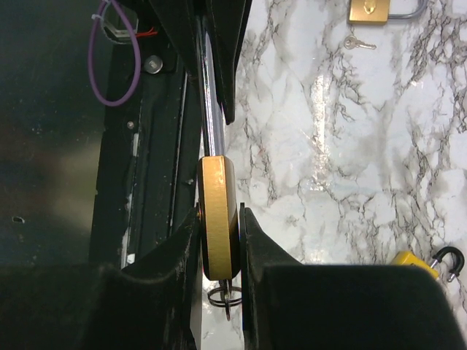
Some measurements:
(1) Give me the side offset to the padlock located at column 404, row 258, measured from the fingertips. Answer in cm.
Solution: Right: 21.3cm.
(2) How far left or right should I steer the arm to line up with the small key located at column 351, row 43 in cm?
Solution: Right: 17.4cm.
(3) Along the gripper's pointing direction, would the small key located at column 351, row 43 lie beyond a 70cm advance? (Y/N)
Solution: N.
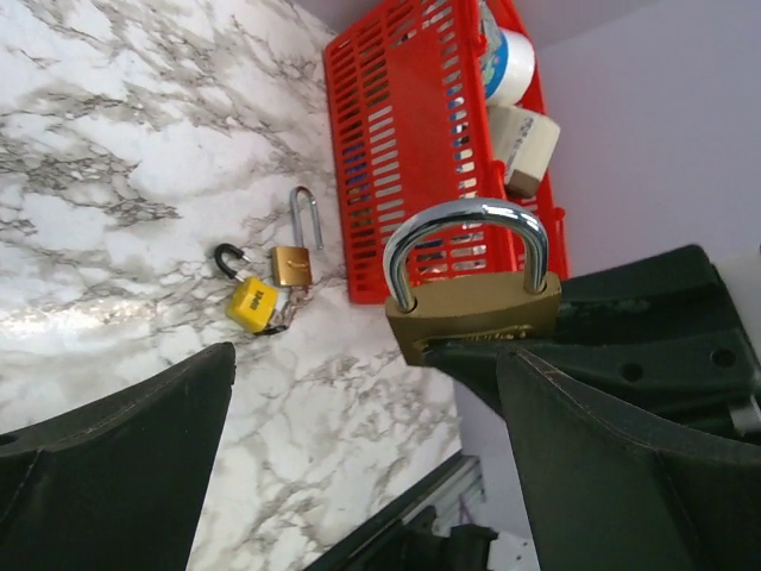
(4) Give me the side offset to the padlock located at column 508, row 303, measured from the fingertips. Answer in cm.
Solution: Right: 5.2cm.
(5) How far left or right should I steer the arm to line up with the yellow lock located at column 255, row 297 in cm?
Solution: Left: 12.2cm.
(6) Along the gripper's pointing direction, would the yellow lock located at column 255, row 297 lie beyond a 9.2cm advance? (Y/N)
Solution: Y.
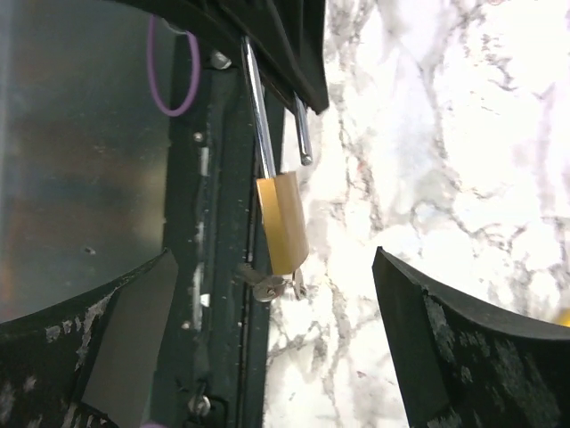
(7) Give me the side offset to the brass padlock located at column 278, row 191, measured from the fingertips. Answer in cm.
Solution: Right: 0.2cm.
